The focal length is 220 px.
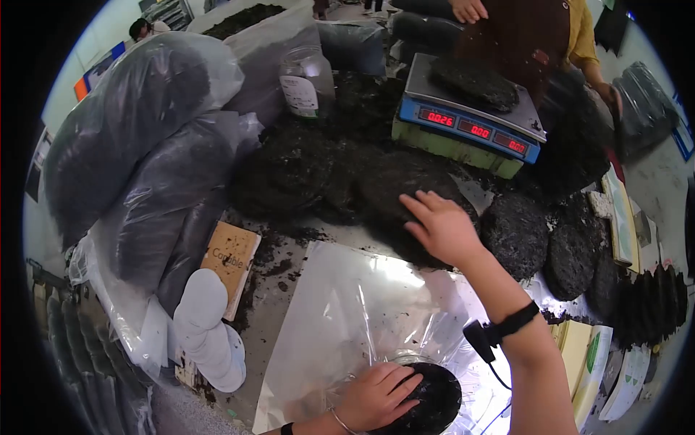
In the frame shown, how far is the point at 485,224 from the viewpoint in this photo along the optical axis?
0.456m

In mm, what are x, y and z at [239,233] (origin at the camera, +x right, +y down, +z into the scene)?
(-284, 13, 456)

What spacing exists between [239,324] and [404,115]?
57.6 centimetres

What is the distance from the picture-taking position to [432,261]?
0.434 meters

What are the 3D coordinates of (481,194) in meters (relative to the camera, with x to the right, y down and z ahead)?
(0.298, -0.083, 0.510)

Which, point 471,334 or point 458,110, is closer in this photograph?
point 471,334

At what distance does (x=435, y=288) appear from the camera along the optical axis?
412 mm

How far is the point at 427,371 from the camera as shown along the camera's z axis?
1.146ft

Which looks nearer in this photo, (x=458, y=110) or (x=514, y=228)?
(x=458, y=110)

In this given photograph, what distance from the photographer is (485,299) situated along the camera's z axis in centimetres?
27.6

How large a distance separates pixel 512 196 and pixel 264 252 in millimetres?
594

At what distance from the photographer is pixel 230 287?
408 millimetres

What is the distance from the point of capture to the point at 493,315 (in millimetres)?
263

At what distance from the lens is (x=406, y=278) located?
422mm

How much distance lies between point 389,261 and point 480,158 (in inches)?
14.01

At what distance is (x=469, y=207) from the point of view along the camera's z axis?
0.455 metres

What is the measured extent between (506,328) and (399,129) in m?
0.486

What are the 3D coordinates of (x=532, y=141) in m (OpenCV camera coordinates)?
(0.381, -0.196, 0.371)

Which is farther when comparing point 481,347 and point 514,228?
point 514,228

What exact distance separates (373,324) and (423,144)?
1.443 ft

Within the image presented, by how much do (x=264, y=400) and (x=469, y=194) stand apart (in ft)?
2.213

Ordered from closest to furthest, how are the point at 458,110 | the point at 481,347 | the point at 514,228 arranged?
the point at 481,347
the point at 458,110
the point at 514,228

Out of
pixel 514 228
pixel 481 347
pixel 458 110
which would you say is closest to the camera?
pixel 481 347
